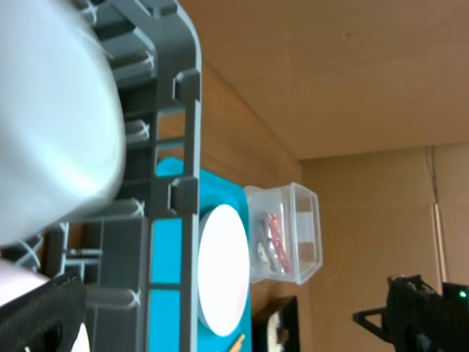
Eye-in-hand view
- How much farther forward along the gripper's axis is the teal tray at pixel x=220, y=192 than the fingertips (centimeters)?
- about 38.5 cm
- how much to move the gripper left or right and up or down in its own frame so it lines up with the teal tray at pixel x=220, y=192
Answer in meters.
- left by 0.028 m, down by 0.178 m
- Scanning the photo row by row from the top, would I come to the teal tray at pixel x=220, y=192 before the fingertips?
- yes
